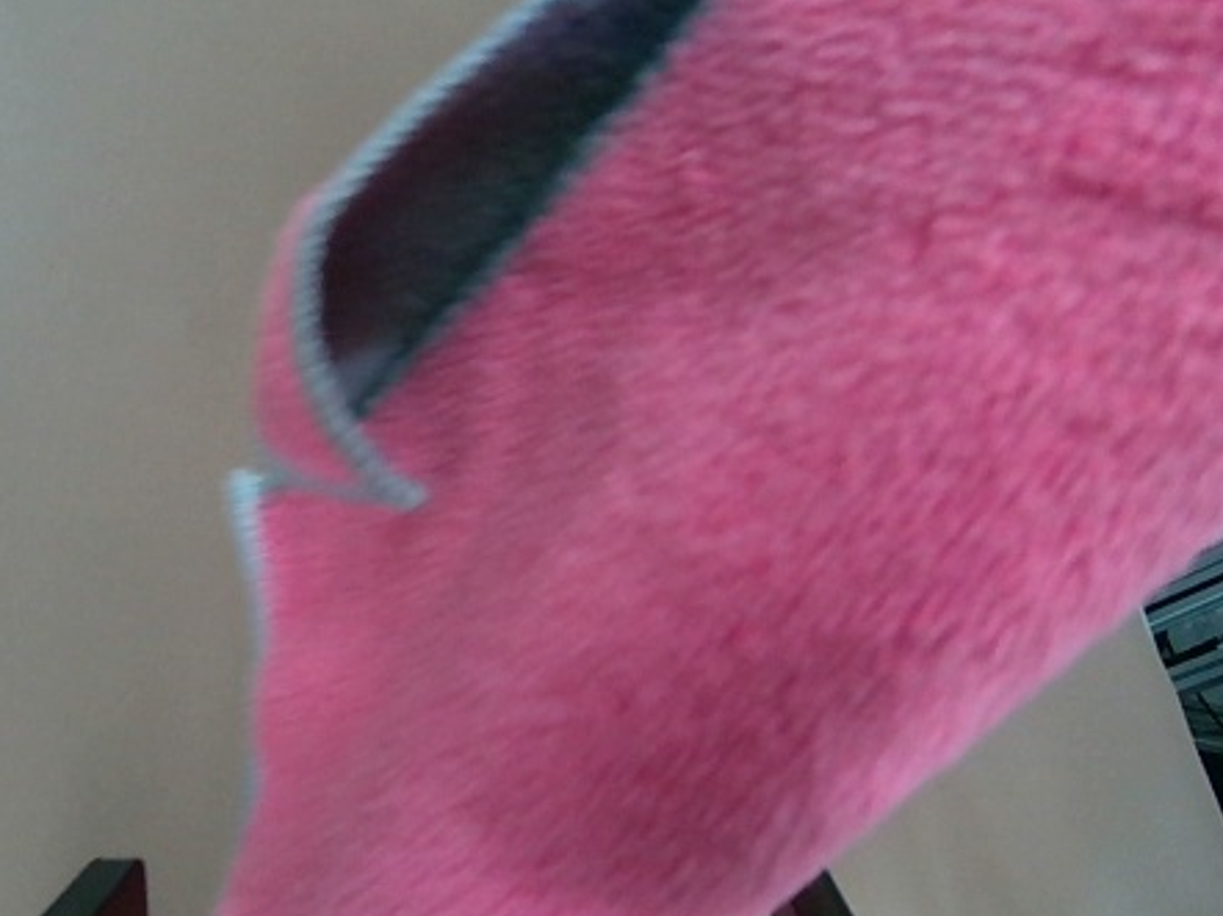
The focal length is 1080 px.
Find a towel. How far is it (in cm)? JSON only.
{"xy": [798, 524], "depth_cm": 12.2}
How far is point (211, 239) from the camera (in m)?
0.519
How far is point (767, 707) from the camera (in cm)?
12.4
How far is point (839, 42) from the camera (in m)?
0.118
